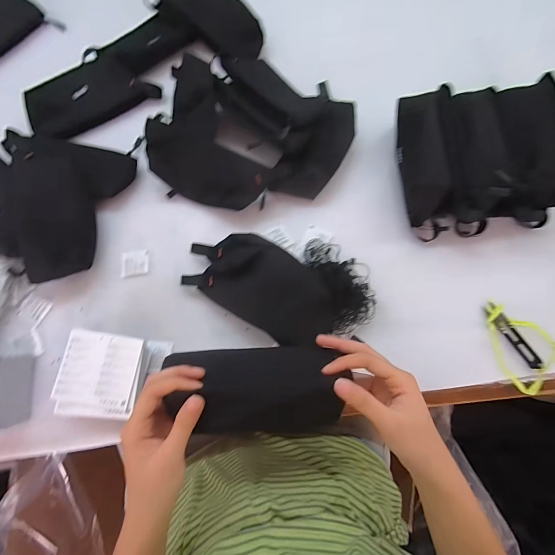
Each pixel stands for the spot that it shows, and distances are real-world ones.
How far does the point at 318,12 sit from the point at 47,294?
3.163 feet

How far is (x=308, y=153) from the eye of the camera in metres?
0.476

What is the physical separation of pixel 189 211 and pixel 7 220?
0.824ft

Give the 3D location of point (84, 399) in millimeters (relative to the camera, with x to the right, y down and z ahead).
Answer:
(-248, 156, 378)

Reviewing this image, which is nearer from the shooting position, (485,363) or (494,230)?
(485,363)

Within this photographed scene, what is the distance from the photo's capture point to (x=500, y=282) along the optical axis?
1.566 feet

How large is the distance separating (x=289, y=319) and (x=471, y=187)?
30.2 centimetres

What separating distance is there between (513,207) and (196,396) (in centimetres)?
44.9

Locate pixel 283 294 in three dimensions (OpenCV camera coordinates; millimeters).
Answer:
(7, 25, 421)

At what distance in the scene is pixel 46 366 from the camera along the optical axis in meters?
0.419

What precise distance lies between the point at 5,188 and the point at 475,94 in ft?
2.293

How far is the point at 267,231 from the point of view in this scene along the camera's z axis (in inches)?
18.82

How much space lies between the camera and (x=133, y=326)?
0.436 meters

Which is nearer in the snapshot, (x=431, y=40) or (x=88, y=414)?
(x=88, y=414)

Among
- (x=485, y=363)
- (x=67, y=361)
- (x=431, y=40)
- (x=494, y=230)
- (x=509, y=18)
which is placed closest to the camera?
(x=67, y=361)

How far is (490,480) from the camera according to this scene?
0.797 metres

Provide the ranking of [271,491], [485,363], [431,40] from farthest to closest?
[431,40] > [485,363] > [271,491]

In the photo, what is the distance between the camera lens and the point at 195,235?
1.543 feet

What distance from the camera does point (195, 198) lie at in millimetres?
490

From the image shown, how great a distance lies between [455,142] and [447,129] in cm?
2.3

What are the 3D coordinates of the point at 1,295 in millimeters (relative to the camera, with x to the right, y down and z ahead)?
(-399, 27, 424)

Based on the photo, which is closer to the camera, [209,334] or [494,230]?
[209,334]

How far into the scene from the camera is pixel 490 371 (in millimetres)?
434
